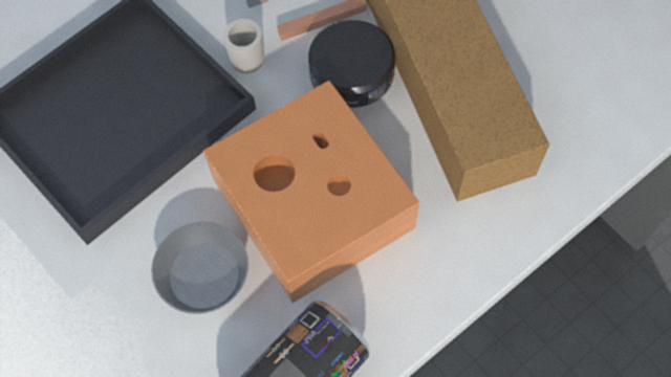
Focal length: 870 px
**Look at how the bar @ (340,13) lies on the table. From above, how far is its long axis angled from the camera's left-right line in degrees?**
23

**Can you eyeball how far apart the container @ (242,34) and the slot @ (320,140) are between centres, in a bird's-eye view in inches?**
5.8

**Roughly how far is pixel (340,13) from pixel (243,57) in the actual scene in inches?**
4.6

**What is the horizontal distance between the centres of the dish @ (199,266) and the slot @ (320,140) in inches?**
5.9

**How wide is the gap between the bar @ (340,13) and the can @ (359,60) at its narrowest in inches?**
0.8

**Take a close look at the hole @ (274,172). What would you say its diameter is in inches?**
1.4

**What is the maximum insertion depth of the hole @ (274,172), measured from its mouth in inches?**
1.0

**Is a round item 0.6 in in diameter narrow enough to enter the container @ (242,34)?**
Yes.

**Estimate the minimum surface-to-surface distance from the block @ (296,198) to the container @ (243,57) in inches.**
3.1

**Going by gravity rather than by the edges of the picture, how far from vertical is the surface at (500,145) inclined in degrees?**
90

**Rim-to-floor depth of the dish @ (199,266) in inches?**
0.9

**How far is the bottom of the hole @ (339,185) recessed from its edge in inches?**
0.4

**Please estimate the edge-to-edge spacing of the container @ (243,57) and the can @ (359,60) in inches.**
1.8

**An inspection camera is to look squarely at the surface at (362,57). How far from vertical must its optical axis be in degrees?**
0

